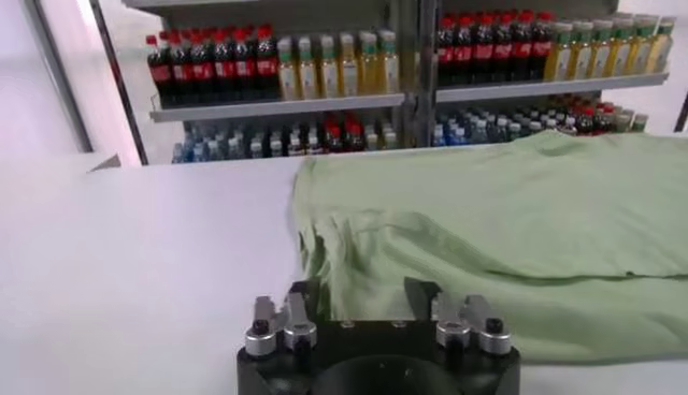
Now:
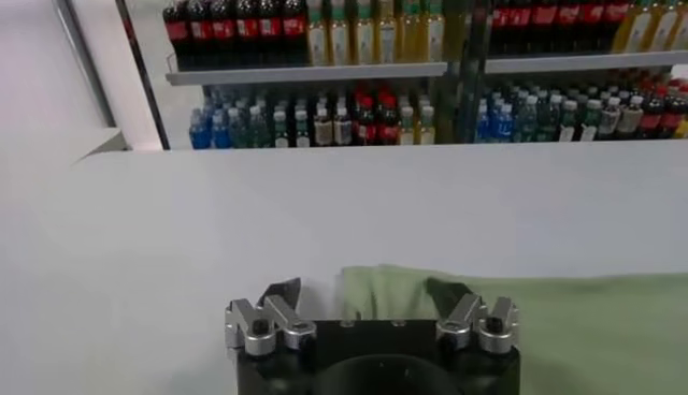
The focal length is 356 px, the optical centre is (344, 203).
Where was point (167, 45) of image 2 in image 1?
[150, 87]
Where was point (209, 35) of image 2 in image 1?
[189, 77]
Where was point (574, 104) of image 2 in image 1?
[518, 126]
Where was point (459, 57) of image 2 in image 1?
[414, 89]
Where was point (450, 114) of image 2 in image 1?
[411, 138]
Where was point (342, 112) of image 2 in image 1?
[313, 140]
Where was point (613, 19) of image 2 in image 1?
[540, 54]
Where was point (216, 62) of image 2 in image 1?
[196, 100]
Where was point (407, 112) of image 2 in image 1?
[372, 138]
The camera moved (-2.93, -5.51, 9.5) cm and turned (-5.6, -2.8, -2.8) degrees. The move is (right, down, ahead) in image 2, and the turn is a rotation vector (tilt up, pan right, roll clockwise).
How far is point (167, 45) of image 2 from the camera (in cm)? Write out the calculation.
In image 1: (150, 87)
Lens distortion: small
Corrected for the turn = (150, 87) rotated by (5.6, 2.8, 2.8) degrees = (172, 41)
Shift in x = 172 - 167 = 5 px, too small to triangulate
Estimated depth ≈ 114.5 cm
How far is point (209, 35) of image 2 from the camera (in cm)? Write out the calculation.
In image 1: (189, 77)
Lens distortion: small
Corrected for the turn = (189, 77) rotated by (5.6, 2.8, 2.8) degrees = (211, 32)
Shift in y = 32 - 35 = -3 px, too small to triangulate
Estimated depth ≈ 107.9 cm
